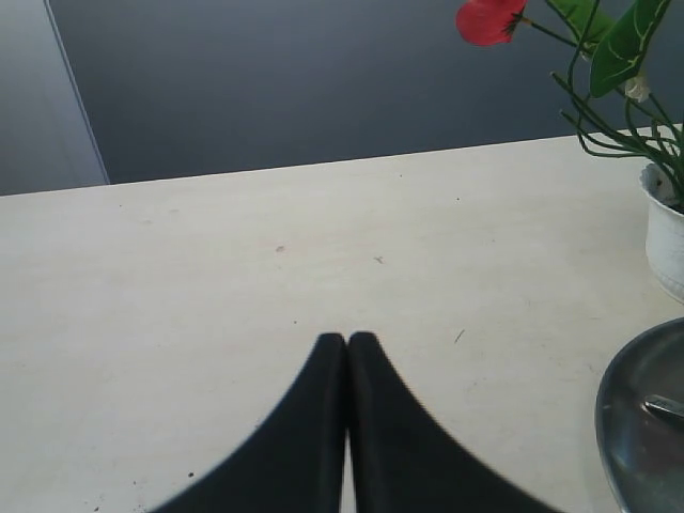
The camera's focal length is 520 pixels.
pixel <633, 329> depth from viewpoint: 40 cm
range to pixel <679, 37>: 95 cm
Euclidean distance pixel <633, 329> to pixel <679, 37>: 79 cm
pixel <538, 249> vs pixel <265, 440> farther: pixel <538, 249>
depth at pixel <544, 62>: 99 cm
